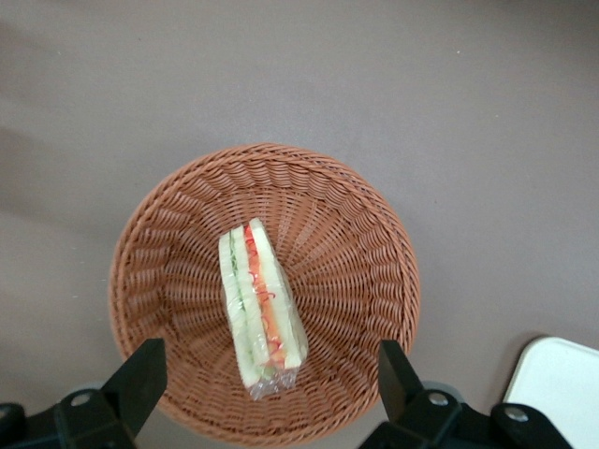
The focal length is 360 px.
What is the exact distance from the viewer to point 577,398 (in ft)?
1.358

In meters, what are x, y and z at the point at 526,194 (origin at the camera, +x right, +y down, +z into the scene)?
(0.246, -0.039, 0.396)

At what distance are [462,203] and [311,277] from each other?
0.604 feet

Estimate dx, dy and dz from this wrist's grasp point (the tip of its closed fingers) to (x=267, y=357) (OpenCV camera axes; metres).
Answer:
(-0.014, 0.044, 0.109)

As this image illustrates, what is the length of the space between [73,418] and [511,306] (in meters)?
0.431

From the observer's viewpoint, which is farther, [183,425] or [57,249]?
[57,249]

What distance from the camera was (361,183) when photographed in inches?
13.06

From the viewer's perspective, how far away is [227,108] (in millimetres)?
380

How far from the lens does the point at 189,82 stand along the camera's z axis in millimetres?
377

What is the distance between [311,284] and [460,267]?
16.7cm

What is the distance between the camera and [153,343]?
5.47 inches

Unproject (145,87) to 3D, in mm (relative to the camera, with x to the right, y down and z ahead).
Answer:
(-163, -148, 376)

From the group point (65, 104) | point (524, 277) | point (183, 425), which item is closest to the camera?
point (183, 425)

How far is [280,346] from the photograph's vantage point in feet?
0.914

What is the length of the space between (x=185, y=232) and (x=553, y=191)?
40.1cm

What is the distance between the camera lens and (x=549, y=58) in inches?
15.14

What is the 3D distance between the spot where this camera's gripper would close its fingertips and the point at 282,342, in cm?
12.2

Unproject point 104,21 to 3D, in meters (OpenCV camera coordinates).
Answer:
(-0.202, -0.213, 0.369)

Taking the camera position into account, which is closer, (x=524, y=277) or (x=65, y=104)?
(x=65, y=104)

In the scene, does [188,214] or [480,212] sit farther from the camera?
[480,212]

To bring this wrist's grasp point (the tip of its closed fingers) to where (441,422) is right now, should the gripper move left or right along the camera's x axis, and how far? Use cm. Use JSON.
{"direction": "right", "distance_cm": 4.8}

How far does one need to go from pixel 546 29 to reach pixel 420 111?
157 mm

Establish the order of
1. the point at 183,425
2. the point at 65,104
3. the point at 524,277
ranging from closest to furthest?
the point at 183,425 < the point at 65,104 < the point at 524,277

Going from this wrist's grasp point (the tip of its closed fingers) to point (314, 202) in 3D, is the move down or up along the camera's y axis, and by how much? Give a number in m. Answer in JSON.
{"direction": "up", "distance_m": 0.080}

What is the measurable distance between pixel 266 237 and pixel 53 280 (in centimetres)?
24.5

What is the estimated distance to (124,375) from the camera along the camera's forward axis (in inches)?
4.65

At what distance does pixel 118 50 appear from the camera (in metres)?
0.372
